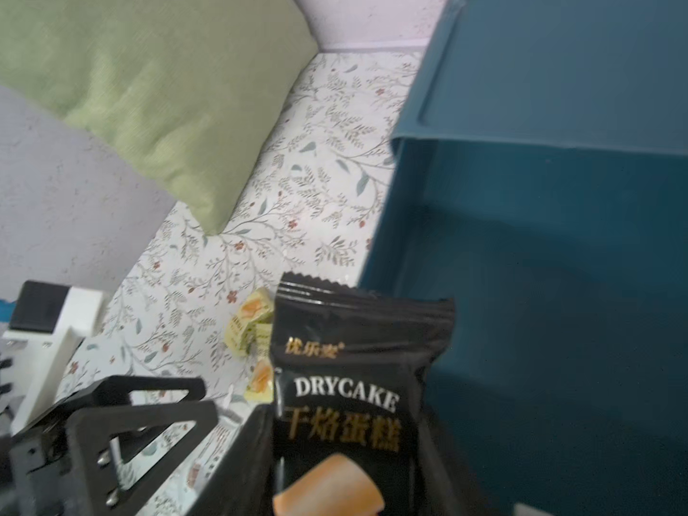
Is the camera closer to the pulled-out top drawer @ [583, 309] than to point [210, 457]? yes
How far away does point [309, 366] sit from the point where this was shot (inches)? It's 3.2 inches away.
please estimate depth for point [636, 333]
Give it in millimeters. Somewhere near 154 millimeters.
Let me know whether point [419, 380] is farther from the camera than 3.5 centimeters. yes
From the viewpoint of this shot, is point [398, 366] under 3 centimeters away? no
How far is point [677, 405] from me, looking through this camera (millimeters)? 141 millimeters or so.
